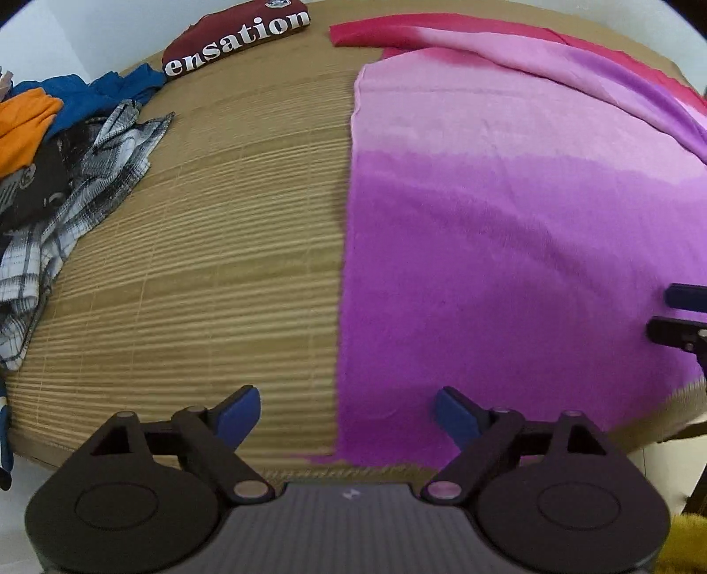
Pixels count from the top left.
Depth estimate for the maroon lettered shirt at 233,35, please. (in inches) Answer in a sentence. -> The depth of the maroon lettered shirt at 233,35 is 15.5in.
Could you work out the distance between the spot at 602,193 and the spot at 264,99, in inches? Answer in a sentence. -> The spot at 602,193 and the spot at 264,99 are 13.9in apart.
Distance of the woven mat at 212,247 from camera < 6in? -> no
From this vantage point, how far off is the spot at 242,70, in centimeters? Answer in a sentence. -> The spot at 242,70 appears at a camera distance of 37.1cm.
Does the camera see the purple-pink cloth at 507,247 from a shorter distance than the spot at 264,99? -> yes
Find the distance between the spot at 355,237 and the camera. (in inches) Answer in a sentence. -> The spot at 355,237 sits 8.2in from the camera.
